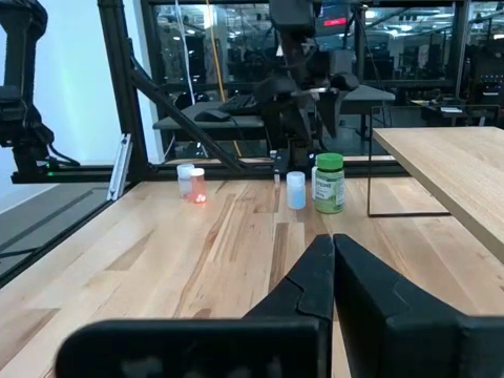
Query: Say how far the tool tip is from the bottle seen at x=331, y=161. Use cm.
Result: 44.8
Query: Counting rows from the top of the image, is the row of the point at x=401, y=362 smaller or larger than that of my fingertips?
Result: larger
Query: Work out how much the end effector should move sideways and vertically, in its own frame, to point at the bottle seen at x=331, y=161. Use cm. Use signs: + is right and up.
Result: [3.4, -9.5]
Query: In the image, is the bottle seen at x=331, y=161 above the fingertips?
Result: yes
